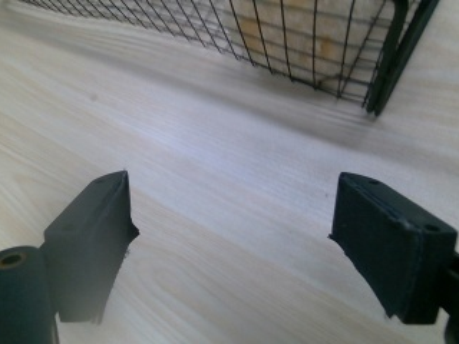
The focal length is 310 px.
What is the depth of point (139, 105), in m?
0.213
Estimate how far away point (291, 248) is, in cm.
15.3
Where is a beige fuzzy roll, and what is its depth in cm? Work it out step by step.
Position in the image: (322, 58)
Endpoints: (233, 41), (363, 41)
Size in the image = 363 - 233 = 130 px
Physical size ≈ 7.7 cm
Distance = focal length × physical size / size in the image = 310 × 7.7 / 130 = 18.4 cm
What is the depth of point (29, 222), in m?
0.214
